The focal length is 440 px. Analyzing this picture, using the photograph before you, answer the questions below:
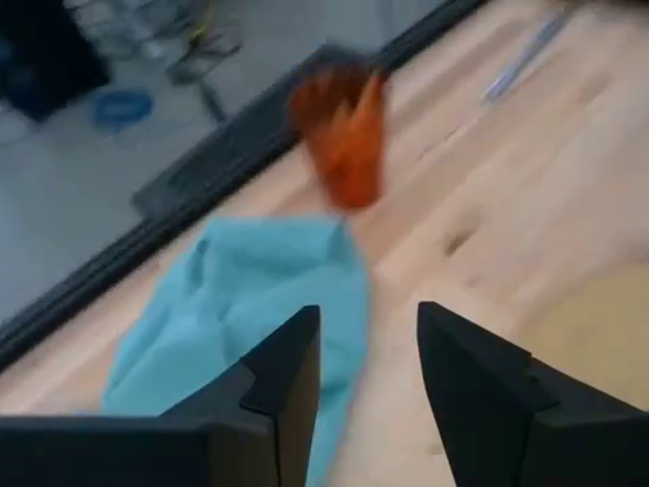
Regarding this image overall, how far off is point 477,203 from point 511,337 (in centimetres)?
14.1

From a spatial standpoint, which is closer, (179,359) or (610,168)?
(179,359)

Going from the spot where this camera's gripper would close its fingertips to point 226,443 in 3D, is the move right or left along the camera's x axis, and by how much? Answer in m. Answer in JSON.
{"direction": "left", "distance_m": 0.020}

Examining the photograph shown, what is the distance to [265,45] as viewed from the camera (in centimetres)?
225.8

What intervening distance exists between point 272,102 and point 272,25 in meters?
1.680

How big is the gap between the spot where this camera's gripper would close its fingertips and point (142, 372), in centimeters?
25.8

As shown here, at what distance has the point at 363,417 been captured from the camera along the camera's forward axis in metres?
0.330

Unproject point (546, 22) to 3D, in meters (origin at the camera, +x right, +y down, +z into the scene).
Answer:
(0.301, -0.298, 0.585)

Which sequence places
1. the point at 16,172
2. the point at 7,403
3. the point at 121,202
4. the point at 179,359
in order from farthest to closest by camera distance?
the point at 16,172 > the point at 121,202 > the point at 7,403 > the point at 179,359

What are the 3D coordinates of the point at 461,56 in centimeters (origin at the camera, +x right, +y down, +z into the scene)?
(18.0, -24.6, 57.3)

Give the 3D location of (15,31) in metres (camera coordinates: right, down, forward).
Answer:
(-1.401, -0.960, 1.992)

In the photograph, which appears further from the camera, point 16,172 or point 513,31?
point 16,172

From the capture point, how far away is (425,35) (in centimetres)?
58.6

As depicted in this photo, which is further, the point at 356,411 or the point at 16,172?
the point at 16,172

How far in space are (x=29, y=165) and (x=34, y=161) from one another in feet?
0.097

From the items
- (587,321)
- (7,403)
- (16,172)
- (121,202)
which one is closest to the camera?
(587,321)

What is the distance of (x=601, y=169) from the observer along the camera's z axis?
1.402ft

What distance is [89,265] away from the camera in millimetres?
445

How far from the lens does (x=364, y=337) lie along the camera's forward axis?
35.7 centimetres

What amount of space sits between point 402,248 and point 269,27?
90.16 inches

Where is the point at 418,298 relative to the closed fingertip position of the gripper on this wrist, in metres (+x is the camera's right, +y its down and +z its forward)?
(0.070, 0.028, 0.271)

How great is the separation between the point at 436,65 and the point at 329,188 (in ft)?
0.889

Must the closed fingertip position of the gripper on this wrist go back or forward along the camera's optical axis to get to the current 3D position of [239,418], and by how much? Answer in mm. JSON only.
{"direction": "back", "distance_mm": 55}

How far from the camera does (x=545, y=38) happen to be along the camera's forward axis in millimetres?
566

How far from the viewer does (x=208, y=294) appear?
0.361m

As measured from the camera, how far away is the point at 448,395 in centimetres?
8.4

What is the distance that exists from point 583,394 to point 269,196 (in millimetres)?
437
